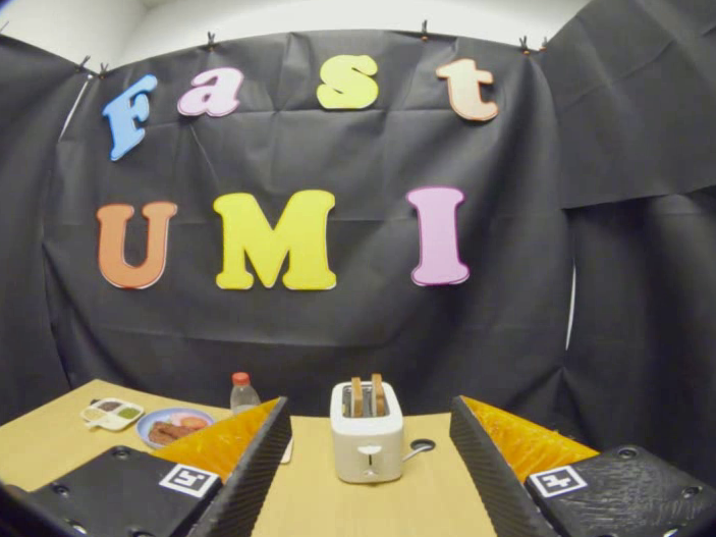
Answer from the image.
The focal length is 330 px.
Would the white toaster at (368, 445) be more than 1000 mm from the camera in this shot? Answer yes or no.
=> no
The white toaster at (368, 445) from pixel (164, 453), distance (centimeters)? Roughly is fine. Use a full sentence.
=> distance from the white toaster at (368, 445) to pixel (164, 453) is roughly 46 cm
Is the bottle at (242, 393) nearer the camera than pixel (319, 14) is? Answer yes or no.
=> yes
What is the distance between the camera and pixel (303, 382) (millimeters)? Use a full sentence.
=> In camera coordinates, pixel (303, 382) has a depth of 885 mm.
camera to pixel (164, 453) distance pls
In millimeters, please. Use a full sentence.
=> The range from the camera to pixel (164, 453) is 78 mm.
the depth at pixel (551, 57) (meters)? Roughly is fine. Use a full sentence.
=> The z-distance from the camera to pixel (551, 57) is 0.73 m.
